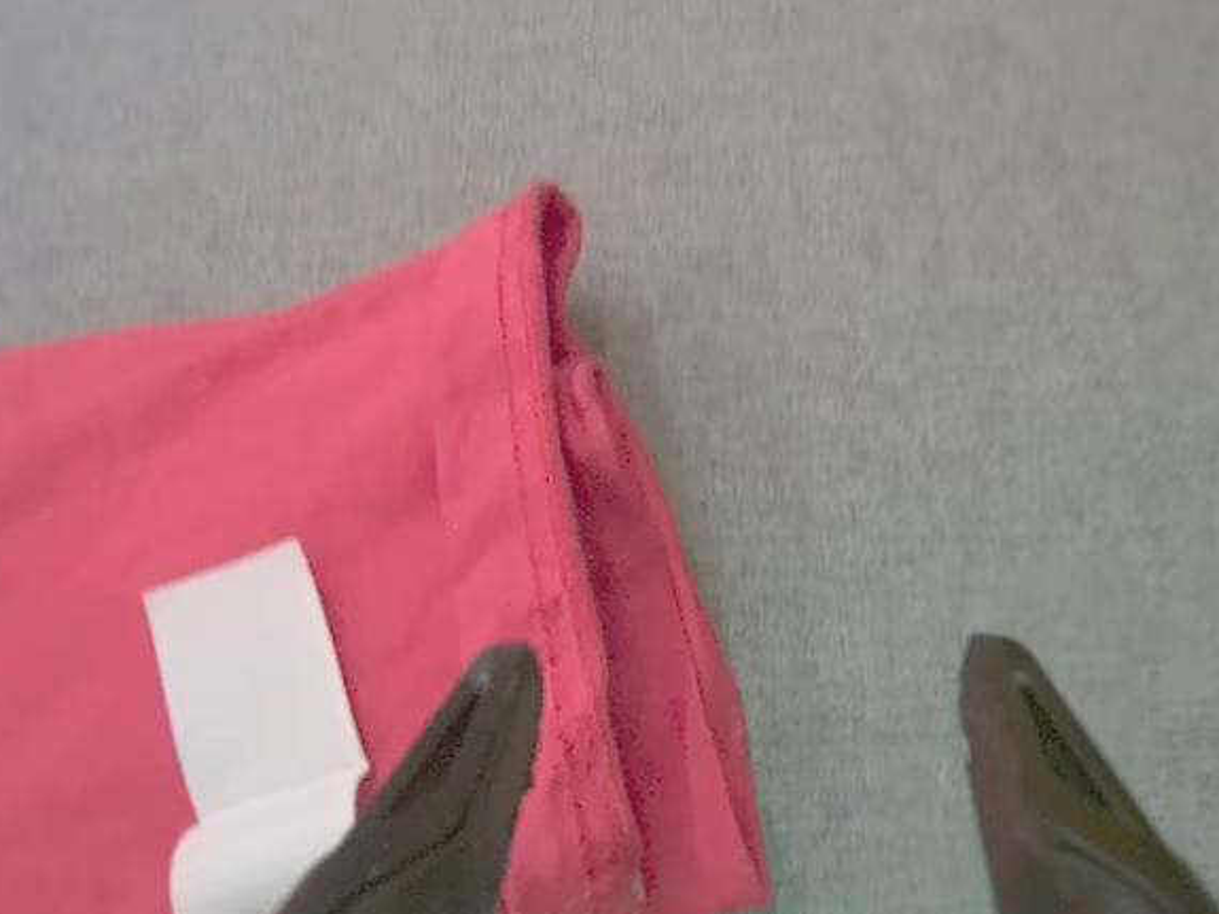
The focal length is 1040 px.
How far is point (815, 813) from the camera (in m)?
0.16
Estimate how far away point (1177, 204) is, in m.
0.20
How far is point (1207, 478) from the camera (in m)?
0.17
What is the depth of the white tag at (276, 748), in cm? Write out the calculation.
Physical span ≈ 2.6 cm
Edges: (179, 757), (360, 741)
Apparent span = √((360 - 179)² + (757 - 741)²) = 182 px
Depth = focal length · physical span / apparent span = 1040 · 2.6 / 182 = 14.9 cm
